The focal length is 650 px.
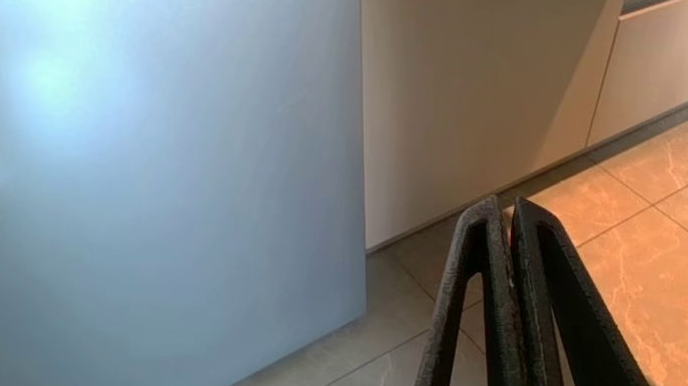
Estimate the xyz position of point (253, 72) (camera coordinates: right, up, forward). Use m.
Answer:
(-0.100, 0.138, 0.782)

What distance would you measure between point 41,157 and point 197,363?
42.7cm

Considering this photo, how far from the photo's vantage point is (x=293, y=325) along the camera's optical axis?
107.9 cm

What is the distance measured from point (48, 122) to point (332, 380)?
2.061 feet

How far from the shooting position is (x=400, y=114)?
1046 mm

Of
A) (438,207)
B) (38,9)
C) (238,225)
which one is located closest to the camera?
(38,9)

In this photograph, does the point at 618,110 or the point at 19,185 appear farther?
the point at 618,110

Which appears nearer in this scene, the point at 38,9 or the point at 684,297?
the point at 38,9

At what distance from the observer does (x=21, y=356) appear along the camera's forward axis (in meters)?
0.84

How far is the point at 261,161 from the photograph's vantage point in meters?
0.86

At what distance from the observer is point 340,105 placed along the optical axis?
0.88m

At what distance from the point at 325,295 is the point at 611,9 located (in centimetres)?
75.0

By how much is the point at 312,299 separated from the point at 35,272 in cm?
41.9

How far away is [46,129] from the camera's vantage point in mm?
701

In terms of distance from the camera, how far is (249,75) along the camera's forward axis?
30.71 inches

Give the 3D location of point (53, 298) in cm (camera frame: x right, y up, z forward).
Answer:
(-33.6, -12.6, 81.6)

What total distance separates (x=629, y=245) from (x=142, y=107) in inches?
39.74

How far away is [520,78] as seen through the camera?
45.45 inches

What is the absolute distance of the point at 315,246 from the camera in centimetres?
100.1

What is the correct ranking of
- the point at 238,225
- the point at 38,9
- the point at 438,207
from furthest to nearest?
1. the point at 438,207
2. the point at 238,225
3. the point at 38,9

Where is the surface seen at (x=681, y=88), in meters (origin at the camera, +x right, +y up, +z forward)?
(0.815, 0.258, 1.472)

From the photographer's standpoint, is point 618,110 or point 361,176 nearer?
point 361,176

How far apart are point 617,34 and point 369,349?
30.75 inches
